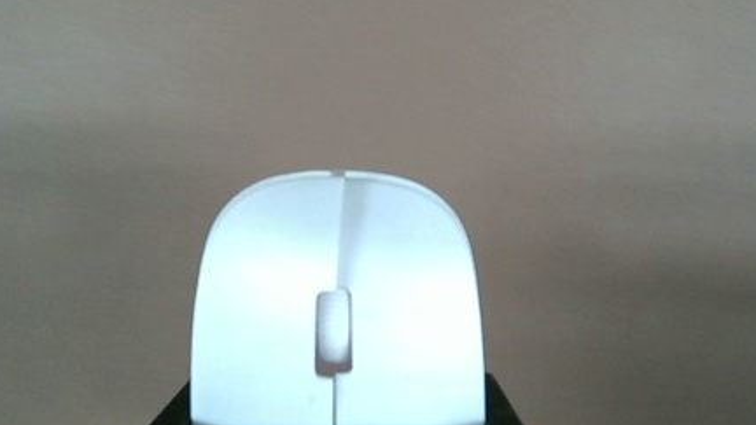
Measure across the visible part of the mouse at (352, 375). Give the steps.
Physical size ≈ 5.5 cm
Edges: (191, 375), (483, 375)
Size in the image = 483 − 191 = 292 px
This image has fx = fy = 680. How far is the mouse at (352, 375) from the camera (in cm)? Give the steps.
Distance = focal length × physical size ÷ size in the image = 680 × 5.5 ÷ 292 = 12.8 cm
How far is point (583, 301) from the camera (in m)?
0.31
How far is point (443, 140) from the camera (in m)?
0.30
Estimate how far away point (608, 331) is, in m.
0.31
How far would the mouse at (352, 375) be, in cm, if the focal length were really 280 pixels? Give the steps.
Distance = focal length × physical size ÷ size in the image = 280 × 5.5 ÷ 292 = 5.3 cm
